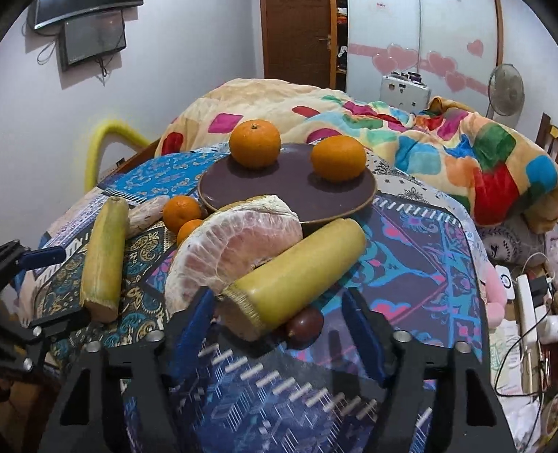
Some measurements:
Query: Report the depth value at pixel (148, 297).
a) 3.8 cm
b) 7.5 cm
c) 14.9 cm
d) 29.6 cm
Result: c
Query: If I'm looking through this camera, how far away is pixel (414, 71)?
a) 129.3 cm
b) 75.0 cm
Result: a
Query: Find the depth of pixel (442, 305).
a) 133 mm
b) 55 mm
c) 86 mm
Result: a
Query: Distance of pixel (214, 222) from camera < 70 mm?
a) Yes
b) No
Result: b
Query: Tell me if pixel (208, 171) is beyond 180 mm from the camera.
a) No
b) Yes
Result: b
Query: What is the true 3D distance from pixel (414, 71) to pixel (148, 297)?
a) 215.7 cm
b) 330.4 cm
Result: a
